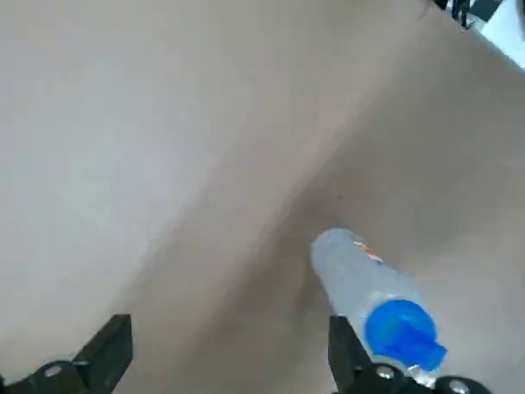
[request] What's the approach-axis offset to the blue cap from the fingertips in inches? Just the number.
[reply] 4.9
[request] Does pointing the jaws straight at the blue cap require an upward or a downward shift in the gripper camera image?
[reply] down
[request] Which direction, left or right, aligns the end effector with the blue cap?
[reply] right
